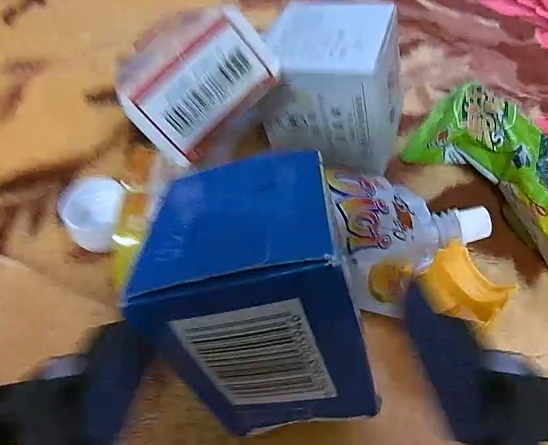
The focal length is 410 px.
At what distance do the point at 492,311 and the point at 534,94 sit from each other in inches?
9.14

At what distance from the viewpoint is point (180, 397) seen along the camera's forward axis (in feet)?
0.412

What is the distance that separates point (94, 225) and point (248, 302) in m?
0.110

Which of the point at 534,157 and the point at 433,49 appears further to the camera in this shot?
the point at 433,49

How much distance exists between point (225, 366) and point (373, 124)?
0.119 meters

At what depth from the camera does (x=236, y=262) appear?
0.083 m

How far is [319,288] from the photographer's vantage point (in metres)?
0.080

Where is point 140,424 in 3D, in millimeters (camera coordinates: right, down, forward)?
(-43, 66, 116)

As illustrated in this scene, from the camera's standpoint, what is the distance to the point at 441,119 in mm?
218

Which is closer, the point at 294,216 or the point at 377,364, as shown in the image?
the point at 294,216

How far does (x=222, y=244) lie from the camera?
8.8cm

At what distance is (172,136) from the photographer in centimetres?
12.7

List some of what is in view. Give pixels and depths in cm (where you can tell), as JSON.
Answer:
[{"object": "green snack wrapper", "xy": [515, 174], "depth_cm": 18.0}, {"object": "clear drink pouch", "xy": [389, 234]}, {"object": "white cap", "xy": [92, 210], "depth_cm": 16.9}, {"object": "pale grey box", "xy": [335, 80], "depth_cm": 15.6}, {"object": "blue carton", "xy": [256, 294], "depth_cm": 8.0}, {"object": "yellow cap", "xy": [462, 280], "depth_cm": 15.3}]

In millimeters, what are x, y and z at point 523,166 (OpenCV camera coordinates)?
(124, -26, 176)

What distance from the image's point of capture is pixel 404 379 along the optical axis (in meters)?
0.143

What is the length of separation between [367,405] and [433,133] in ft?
0.558

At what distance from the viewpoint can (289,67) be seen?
6.06 inches

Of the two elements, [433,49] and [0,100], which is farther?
[433,49]
